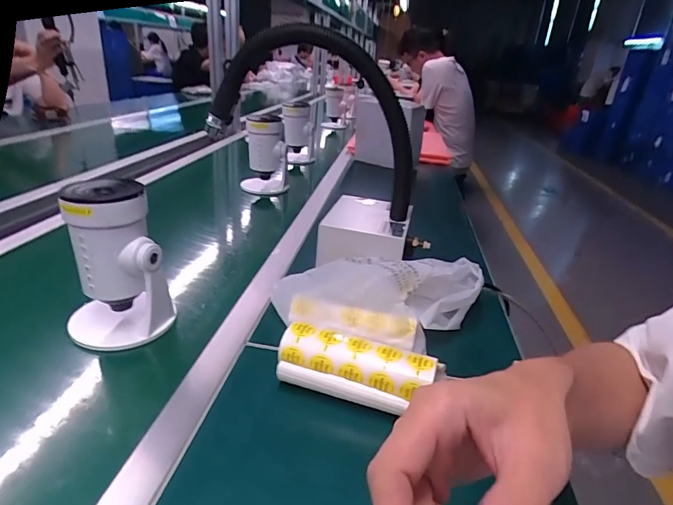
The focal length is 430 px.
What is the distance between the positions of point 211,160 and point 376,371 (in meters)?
1.188

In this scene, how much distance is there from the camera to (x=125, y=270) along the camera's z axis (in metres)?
0.473

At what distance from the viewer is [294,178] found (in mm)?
1290

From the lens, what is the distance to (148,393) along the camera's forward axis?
556 mm

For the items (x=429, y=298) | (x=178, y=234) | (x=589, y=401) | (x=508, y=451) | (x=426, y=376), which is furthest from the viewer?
(x=178, y=234)

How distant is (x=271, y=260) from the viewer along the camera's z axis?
0.798 metres

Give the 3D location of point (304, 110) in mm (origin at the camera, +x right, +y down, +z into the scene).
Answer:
(-85, -380, 1144)

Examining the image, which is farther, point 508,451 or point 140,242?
point 140,242

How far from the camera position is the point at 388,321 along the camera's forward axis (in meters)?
0.534

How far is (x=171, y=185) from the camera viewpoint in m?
1.378

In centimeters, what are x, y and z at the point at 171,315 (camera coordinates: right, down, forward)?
(-20.8, 7.9, 54.1)

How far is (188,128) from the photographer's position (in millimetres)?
1524

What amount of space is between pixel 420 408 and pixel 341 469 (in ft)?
0.901

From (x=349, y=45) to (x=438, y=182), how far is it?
954mm

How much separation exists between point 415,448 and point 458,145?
7.011 ft

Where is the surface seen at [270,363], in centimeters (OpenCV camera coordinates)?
(-7.8, 13.0, 50.1)

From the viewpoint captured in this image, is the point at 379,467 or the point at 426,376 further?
the point at 426,376

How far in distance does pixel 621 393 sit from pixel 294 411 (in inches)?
11.70

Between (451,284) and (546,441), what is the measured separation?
1.347 ft

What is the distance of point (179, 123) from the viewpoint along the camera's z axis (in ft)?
5.104

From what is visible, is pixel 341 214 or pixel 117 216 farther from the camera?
pixel 341 214

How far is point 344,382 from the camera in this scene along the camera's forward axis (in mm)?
436

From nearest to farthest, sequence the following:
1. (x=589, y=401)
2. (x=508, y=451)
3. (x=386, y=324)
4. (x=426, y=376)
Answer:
(x=508, y=451) → (x=589, y=401) → (x=426, y=376) → (x=386, y=324)
